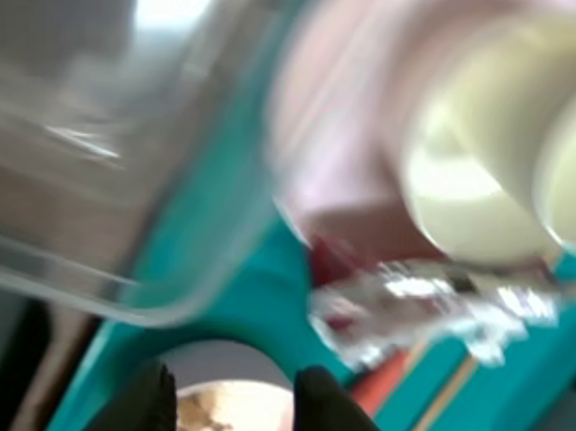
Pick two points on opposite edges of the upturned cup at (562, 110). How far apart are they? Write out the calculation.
Real span ≈ 9.5 cm
Opposite edges: (561, 13), (564, 247)
Span in the image = √((564 - 561)² + (247 - 13)²) = 234 px
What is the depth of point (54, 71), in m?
0.251
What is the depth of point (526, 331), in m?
0.386
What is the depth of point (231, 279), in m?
0.317
